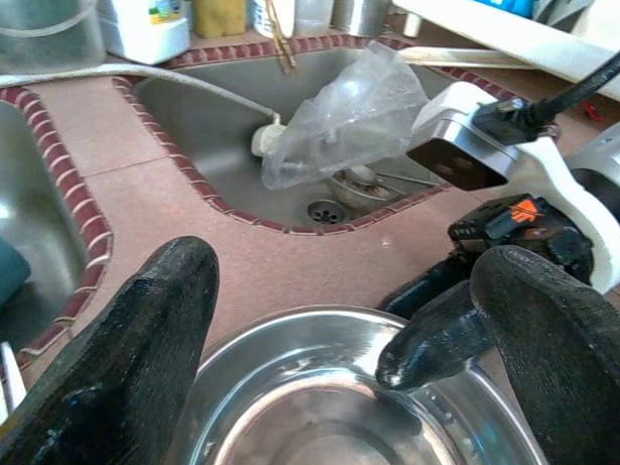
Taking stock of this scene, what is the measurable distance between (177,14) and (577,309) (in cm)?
47.9

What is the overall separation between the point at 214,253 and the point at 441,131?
122 mm

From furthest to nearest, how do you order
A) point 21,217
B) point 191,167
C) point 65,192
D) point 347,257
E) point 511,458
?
point 21,217 > point 191,167 > point 65,192 > point 347,257 > point 511,458

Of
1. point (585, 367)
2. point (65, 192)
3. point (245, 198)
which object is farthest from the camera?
point (245, 198)

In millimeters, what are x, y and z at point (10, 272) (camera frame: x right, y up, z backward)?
(-254, -34, -350)

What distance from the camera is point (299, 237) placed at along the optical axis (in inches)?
10.33

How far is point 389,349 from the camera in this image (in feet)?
0.565

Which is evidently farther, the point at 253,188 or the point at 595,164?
the point at 253,188

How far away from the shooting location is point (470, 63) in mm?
525

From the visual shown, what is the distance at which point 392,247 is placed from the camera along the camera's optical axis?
265 millimetres

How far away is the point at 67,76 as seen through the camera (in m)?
0.381

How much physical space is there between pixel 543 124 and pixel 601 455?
0.137m

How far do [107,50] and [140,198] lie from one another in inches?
10.10

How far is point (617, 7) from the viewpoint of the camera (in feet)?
1.397

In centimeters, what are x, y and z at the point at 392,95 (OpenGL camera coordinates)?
(11.3, 18.7, -55.2)

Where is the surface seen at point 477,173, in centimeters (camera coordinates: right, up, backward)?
(7.8, 2.7, -18.8)

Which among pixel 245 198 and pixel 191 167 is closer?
pixel 191 167

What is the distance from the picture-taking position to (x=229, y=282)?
22.9cm

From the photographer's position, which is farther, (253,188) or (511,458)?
(253,188)

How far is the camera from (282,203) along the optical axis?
0.535 m

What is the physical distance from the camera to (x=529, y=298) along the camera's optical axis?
0.079 m

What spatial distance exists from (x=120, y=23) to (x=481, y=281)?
447 millimetres

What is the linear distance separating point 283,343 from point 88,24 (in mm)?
356
